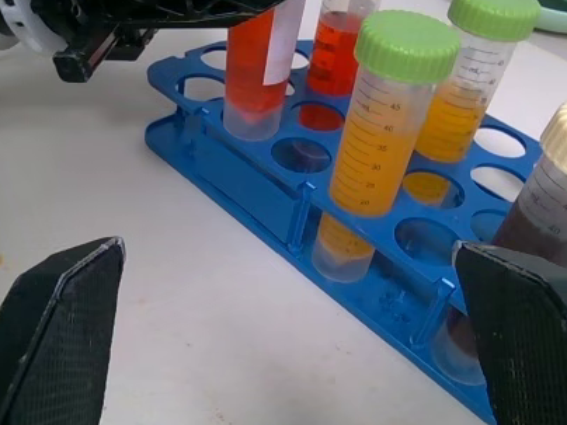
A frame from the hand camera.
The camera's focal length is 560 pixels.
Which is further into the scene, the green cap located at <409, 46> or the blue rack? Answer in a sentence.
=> For the green cap located at <409, 46> versus the blue rack, the deeper object is the blue rack.
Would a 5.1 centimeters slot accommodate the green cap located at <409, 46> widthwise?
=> yes
